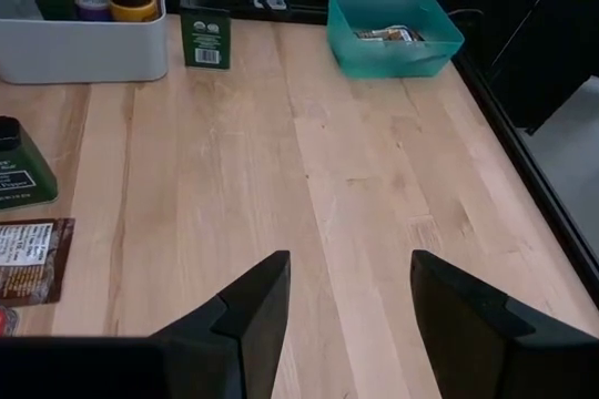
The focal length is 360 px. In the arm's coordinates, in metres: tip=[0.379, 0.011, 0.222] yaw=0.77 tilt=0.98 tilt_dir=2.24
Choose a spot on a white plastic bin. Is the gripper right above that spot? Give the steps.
White plastic bin: pixel (39, 51)
Going straight down, the gripper lands at: (289, 382)
Offset right in the picture ≈ -0.280 m
Offset up in the picture ≈ 0.291 m
Picture right, in the arm's axes = (cos(yaw), sin(yaw)) = (cos(0.77), sin(0.77)) = (0.718, 0.696)
Picture up, in the arm's axes = (-sin(yaw), cos(yaw)) = (-0.696, 0.718)
Move = offset right × picture right + offset up × picture up = -0.280 × (0.718, 0.696) + 0.291 × (-0.696, 0.718) = (-0.404, 0.014) m
New position = tip + move = (0.379, 0.011) + (-0.404, 0.014) = (-0.025, 0.025) m
Distance to move = √((-0.404)² + 0.014²) = 0.404 m
Lined up (within 0.02 m)? 0.404 ≥ 0.02, so no
